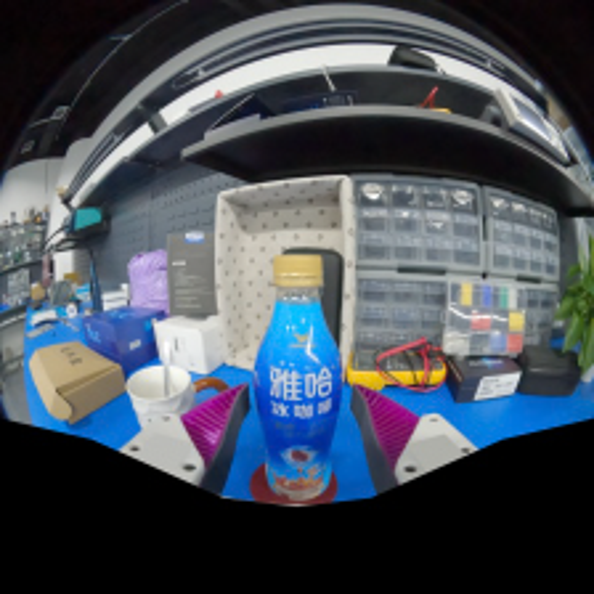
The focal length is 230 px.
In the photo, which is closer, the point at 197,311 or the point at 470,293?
the point at 470,293

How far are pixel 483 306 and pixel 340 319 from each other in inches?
10.60

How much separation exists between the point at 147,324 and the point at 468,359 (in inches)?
26.01

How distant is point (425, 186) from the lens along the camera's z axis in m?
0.358

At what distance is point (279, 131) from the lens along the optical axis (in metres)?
0.320

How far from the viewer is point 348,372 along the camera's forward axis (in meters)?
0.361

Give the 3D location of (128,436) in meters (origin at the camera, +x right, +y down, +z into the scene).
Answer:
(-0.232, 0.192, 0.200)

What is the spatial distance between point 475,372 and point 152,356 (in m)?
0.653

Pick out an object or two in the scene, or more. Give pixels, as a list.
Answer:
- blue table [518, 425]

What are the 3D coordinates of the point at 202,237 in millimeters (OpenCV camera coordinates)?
(-216, -132, 482)

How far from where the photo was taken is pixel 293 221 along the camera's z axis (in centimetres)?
44.0

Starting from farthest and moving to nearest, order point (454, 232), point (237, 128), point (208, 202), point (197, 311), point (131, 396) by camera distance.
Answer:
point (208, 202) → point (197, 311) → point (454, 232) → point (237, 128) → point (131, 396)

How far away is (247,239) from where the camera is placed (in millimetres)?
479

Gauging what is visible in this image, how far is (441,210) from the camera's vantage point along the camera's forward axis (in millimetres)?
357

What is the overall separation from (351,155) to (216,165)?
30.8cm

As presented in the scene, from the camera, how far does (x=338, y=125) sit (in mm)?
298

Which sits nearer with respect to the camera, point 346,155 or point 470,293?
point 470,293

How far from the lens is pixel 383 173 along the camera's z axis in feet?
1.678
